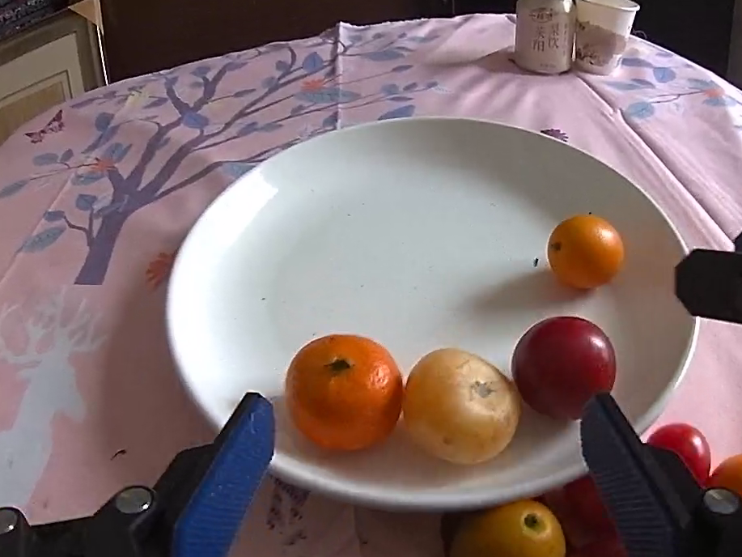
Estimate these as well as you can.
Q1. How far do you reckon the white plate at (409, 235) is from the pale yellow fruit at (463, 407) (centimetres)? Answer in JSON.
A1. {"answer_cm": 14.0}

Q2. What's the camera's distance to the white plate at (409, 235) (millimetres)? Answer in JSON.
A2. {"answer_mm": 285}

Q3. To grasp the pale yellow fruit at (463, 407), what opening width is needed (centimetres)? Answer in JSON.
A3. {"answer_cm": 4.2}

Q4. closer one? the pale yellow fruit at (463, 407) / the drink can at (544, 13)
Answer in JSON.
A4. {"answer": "pale yellow fruit"}

